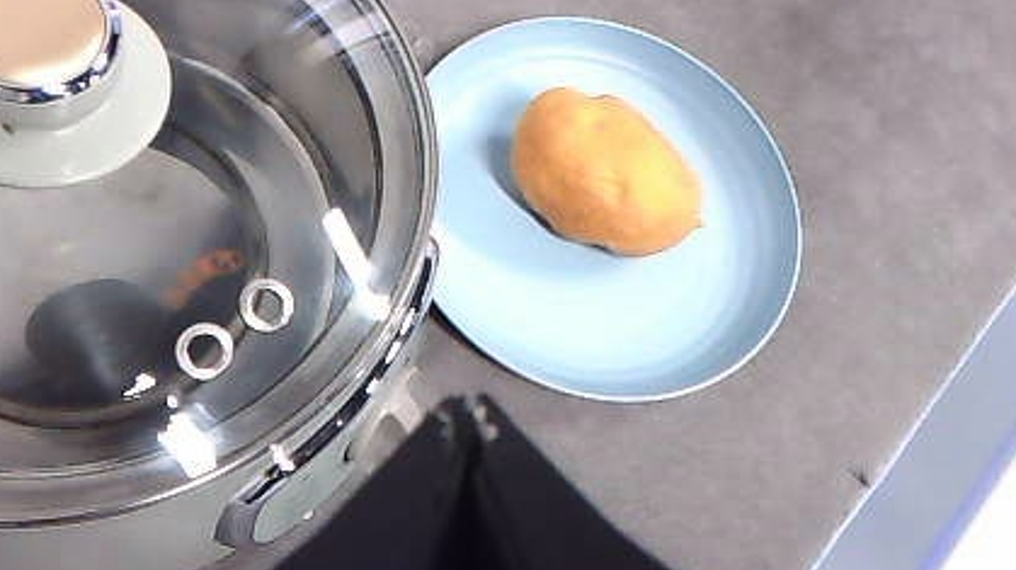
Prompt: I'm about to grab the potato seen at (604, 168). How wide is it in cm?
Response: Around 9.4 centimetres, I'd say.

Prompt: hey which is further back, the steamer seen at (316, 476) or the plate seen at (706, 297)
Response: the plate

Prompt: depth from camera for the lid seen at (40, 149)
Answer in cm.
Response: Approximately 31.1 centimetres.

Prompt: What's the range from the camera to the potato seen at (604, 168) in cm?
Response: It's roughly 49.2 centimetres from the lens.

